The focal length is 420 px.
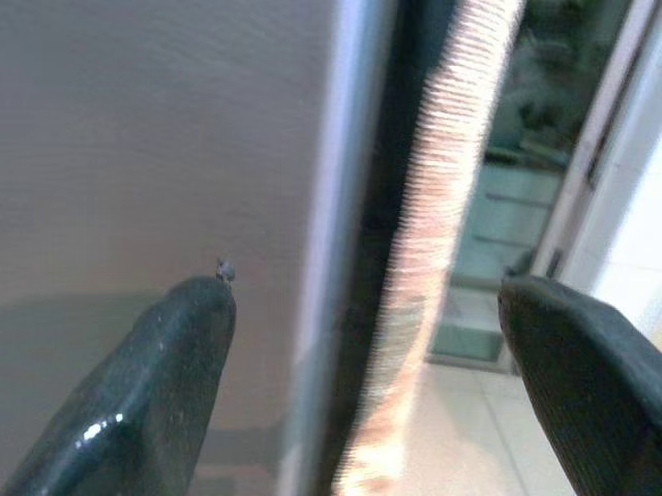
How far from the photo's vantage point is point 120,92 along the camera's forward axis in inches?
4.73

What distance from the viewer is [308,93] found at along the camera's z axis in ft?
0.401

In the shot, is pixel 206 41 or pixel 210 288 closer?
pixel 210 288

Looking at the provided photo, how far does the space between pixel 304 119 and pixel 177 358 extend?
0.268ft

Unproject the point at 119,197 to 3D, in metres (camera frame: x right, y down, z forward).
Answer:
(-0.068, -0.016, 0.132)

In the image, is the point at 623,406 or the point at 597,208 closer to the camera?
the point at 623,406

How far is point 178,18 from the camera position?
113mm

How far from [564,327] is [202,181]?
10.5 cm

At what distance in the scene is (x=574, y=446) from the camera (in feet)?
0.236

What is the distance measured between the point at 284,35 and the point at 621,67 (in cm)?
117.4

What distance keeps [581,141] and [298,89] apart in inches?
45.17

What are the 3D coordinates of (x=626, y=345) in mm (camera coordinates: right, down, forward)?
(45, 15, 66)

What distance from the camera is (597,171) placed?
1.057 metres

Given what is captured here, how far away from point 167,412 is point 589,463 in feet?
0.224

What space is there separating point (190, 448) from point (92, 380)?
0.022 metres

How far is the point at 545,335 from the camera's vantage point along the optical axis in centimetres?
8.0

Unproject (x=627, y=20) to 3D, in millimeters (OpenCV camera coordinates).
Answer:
(674, -532, 973)

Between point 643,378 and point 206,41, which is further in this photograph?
point 206,41

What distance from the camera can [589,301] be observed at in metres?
0.079

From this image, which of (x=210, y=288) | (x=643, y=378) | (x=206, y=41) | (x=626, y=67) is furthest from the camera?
(x=626, y=67)

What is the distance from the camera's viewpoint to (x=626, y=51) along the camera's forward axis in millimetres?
982

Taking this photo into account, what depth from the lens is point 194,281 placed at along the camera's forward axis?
8.7 cm

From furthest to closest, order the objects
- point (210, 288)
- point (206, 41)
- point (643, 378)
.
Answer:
point (206, 41)
point (210, 288)
point (643, 378)
